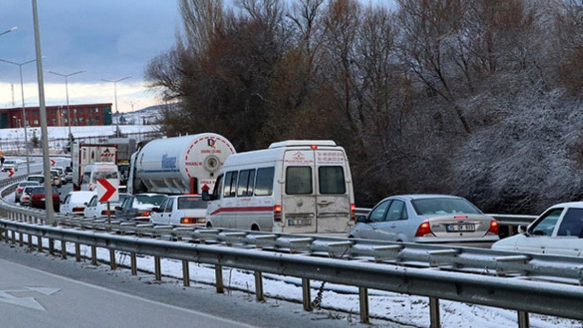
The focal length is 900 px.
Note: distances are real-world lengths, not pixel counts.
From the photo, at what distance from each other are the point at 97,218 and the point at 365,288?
18.5m

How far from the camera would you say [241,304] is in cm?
1210

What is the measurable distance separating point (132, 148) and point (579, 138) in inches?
1781

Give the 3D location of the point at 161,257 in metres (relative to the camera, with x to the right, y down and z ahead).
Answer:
(-2.21, 1.59, 15.23)

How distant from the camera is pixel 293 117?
50.5m

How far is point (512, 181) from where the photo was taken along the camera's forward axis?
29266mm

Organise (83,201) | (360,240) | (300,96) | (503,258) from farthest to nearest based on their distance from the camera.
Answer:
(300,96)
(83,201)
(360,240)
(503,258)

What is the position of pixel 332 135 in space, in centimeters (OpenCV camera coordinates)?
(194, -137, 4300)

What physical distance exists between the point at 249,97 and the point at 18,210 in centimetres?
2237

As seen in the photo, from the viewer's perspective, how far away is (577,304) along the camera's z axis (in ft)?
23.6

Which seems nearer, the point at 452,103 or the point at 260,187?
the point at 260,187

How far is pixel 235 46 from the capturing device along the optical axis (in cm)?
5772

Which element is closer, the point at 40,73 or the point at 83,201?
the point at 40,73

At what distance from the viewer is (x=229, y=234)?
1755 cm

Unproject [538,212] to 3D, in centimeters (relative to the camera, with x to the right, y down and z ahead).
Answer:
(780, 152, 2831)

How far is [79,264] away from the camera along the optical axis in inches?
777

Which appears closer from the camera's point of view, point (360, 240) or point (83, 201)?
point (360, 240)

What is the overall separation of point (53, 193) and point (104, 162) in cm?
567

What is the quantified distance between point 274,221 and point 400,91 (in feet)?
71.3

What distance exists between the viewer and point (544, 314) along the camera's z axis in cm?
755

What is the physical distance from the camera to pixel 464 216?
1609 centimetres

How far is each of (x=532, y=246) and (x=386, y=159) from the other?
25.7m

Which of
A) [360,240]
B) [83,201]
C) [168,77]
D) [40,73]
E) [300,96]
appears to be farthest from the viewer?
[168,77]
